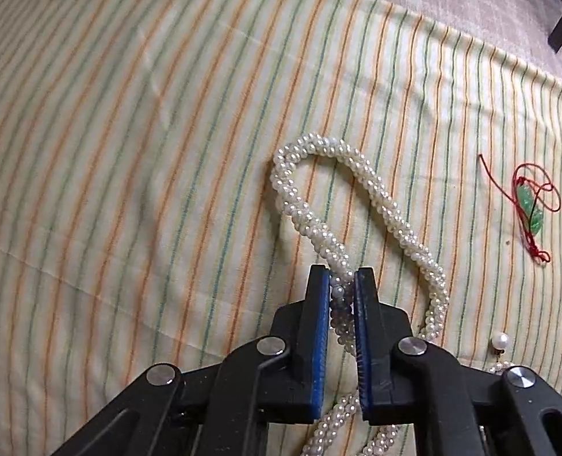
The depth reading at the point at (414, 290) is 5.7 inches.
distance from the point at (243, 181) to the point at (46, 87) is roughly 4.1 inches
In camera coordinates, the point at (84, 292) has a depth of 4.8 inches.
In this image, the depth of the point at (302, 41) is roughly 6.1 inches.
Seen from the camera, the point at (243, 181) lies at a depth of 5.5 inches.
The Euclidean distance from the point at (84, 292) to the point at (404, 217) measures 5.5 inches.
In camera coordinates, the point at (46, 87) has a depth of 5.1 inches.
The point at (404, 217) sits 5.9 inches from the camera.
